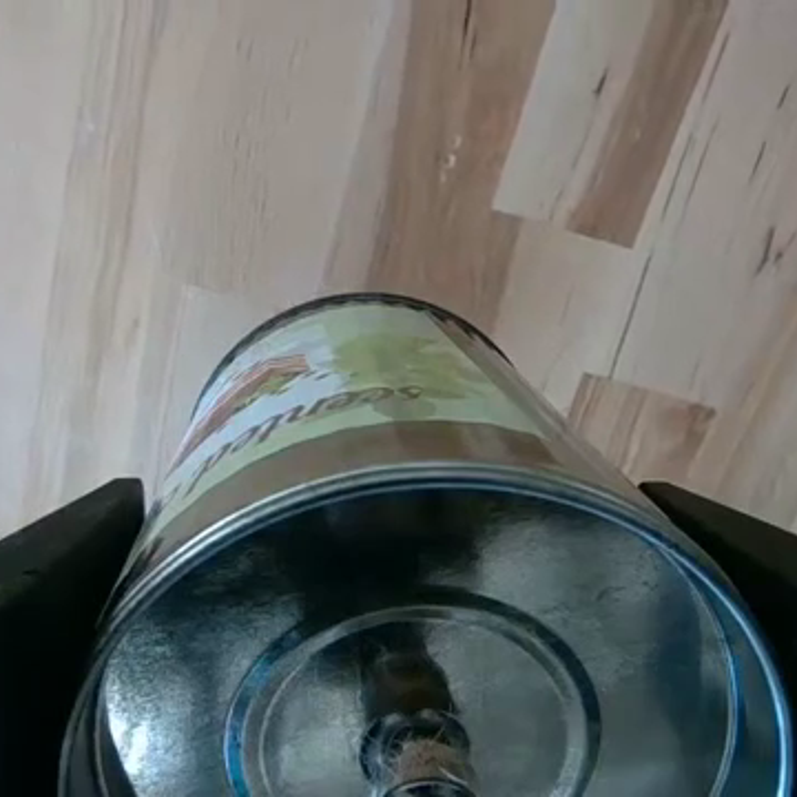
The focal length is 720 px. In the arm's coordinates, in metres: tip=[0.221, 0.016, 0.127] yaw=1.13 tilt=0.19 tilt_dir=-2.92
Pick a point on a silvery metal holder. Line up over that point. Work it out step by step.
Silvery metal holder: pixel (423, 596)
Where the gripper would land: (395, 529)
Error right in the picture ≈ 0.004 m
Error up in the picture ≈ 0.005 m (measured in the arm's xy plane; from this camera angle, the point appears below the landing spot)
Picture right, in the arm's axes = (cos(yaw), sin(yaw)) = (cos(1.13), sin(1.13)) = (0.427, 0.904)
Picture up, in the arm's axes = (-sin(yaw), cos(yaw)) = (-0.904, 0.427)
Move = error right · picture right + error up · picture up = 0.004 · (0.427, 0.904) + 0.005 · (-0.904, 0.427) = (-0.003, 0.006) m
Target = tip + move = (0.221, 0.016) + (-0.003, 0.006) = (0.218, 0.022) m
Distance to move = √((-0.003)² + 0.006²) = 0.007 m
Lined up before the move (within 0.02 m)? 0.007 < 0.02, so yes
